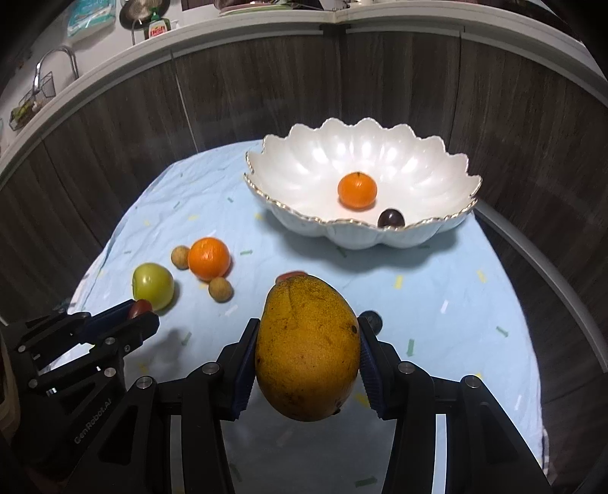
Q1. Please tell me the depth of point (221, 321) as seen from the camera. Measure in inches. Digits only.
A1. 7.7

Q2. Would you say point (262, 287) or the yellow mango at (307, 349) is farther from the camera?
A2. point (262, 287)

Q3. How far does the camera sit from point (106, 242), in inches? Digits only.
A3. 20.1

